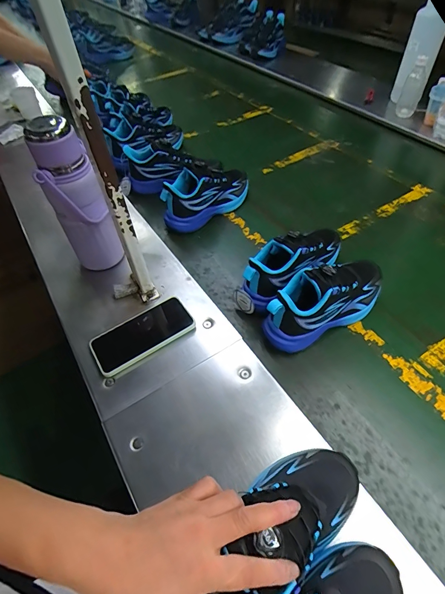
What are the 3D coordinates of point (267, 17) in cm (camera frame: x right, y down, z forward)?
(19.3, -119.8, 143.0)

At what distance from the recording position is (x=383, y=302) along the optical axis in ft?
1.925

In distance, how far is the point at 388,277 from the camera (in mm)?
624

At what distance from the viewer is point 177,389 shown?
489mm

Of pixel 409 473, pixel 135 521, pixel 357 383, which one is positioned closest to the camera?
pixel 135 521

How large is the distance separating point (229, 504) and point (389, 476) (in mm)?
252

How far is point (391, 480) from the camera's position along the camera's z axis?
16.37 inches

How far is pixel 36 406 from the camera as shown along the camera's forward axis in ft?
4.408

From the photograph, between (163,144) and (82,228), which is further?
(163,144)

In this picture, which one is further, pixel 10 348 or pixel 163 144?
pixel 10 348

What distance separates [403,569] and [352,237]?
546 millimetres

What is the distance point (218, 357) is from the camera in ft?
1.694

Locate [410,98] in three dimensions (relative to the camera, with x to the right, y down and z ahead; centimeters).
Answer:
(54.6, -57.6, 96.8)

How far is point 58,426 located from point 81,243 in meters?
1.088

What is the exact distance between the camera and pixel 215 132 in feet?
3.449

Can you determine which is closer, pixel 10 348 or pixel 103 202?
pixel 103 202

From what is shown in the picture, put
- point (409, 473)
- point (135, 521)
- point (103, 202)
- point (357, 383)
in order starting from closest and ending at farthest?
point (135, 521)
point (409, 473)
point (357, 383)
point (103, 202)

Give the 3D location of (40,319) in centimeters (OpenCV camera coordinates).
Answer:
(-64.1, 7.9, 117.5)

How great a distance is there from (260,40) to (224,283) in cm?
139.5

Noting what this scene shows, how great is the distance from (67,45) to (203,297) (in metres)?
0.387

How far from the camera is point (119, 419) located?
0.464 metres

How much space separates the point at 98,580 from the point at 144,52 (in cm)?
192.6

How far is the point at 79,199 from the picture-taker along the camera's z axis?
53.0 cm
